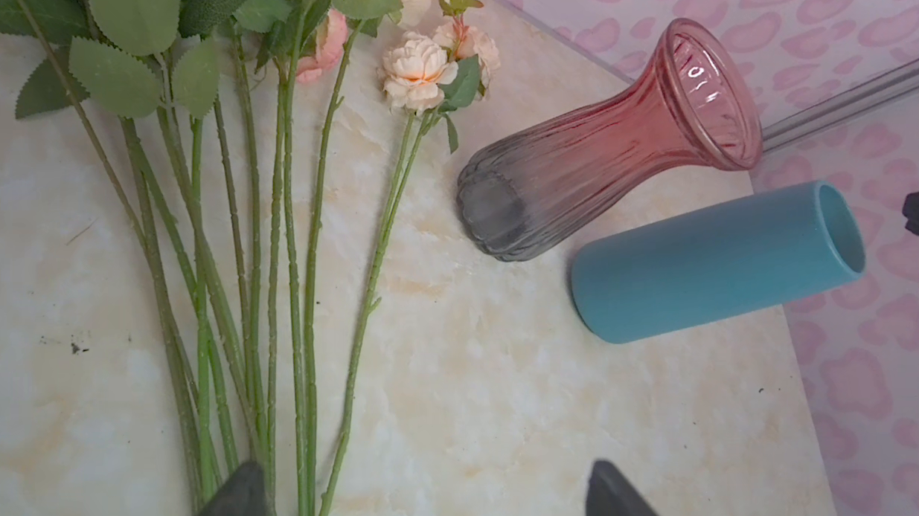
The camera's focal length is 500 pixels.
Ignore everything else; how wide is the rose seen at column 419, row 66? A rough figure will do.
Roughly 6 centimeters
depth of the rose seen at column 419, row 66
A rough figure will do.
Roughly 42 centimeters
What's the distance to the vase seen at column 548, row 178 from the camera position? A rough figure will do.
Roughly 38 centimeters
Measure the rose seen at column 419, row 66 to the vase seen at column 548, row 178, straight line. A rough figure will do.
Roughly 14 centimeters
